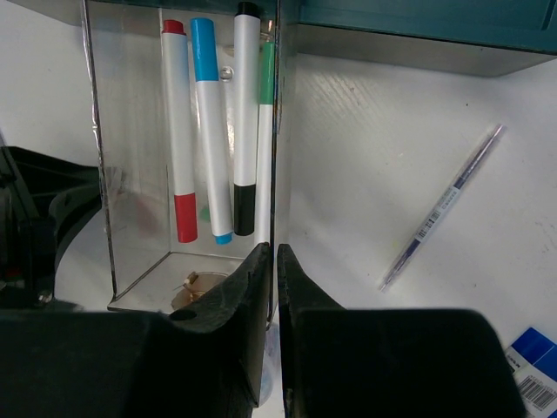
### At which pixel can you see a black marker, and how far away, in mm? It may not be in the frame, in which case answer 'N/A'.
(x=244, y=122), 181 mm

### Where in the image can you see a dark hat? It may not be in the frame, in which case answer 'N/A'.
N/A

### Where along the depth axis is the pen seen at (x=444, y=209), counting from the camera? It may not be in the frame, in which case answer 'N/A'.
265 mm or so.

